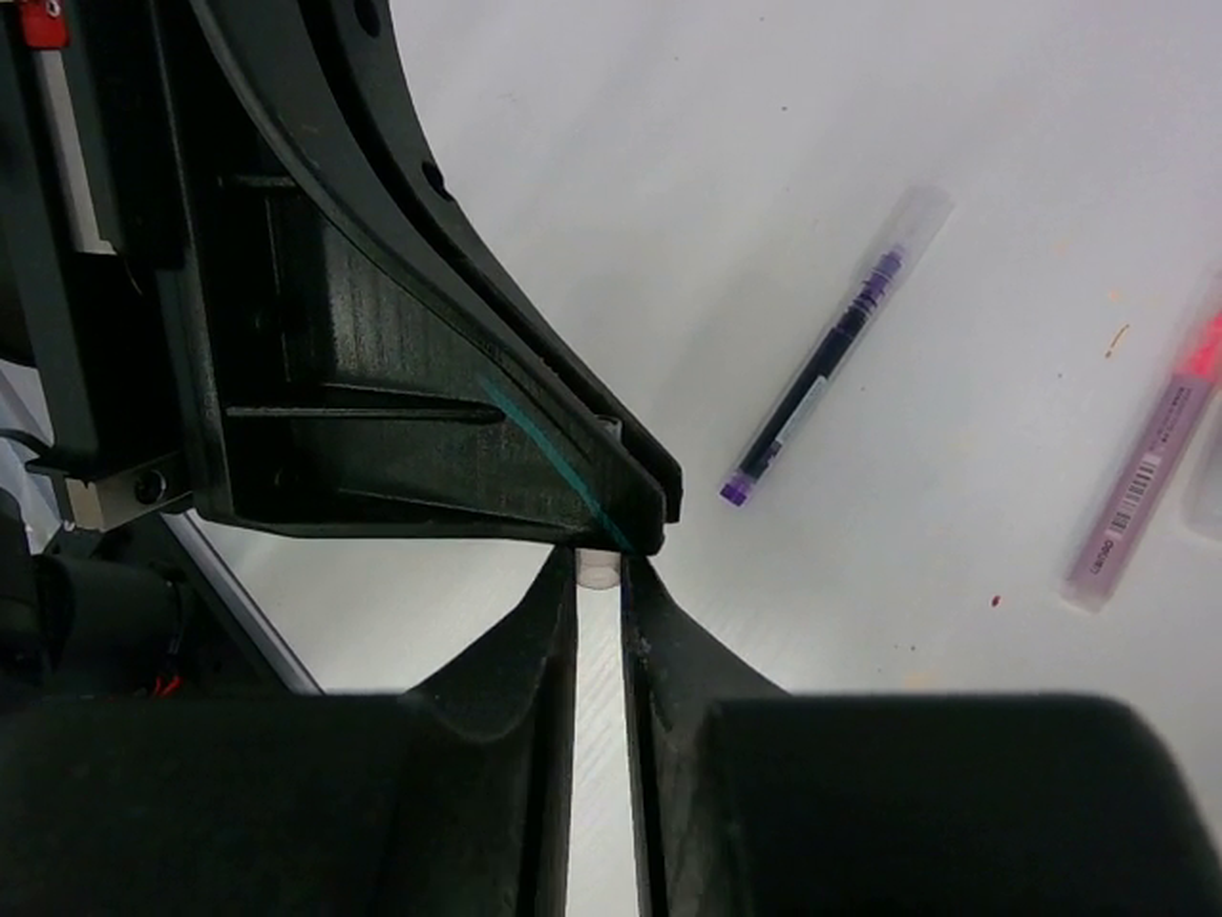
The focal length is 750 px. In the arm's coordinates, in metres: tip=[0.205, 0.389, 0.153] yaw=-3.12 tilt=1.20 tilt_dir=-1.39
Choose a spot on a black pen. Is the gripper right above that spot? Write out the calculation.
Black pen: at (923, 211)
Spot straight below the gripper: (597, 564)
Offset right in the image ≈ 0.080 m
Offset up in the image ≈ 0.151 m
Image right, in the arm's axes = (cos(yaw), sin(yaw)) = (cos(-3.12), sin(-3.12)) = (-1.000, -0.022)
Image up, in the arm's axes = (-sin(yaw), cos(yaw)) = (0.022, -1.000)
Move = offset right * image right + offset up * image up = 0.080 * (-1.000, -0.022) + 0.151 * (0.022, -1.000) = (-0.077, -0.153) m
Goal = tip + move = (0.205, 0.389) + (-0.077, -0.153) = (0.128, 0.236) m
Length of the move = sqrt((-0.077)^2 + (-0.153)^2) = 0.171 m
Lined up (within 0.02 m)? 0.171 >= 0.02, so no
